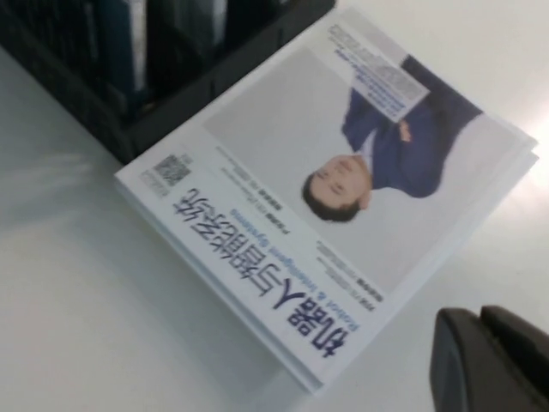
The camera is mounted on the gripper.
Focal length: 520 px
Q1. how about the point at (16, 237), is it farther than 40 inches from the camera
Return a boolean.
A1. false

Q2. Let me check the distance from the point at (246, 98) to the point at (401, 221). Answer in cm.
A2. about 17.1 centimeters

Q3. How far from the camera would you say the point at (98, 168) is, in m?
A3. about 0.462 meters

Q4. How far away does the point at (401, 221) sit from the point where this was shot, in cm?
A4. about 42.4 centimeters

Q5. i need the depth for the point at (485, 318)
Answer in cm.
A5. about 10.4 centimeters

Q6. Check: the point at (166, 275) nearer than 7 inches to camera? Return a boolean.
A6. false

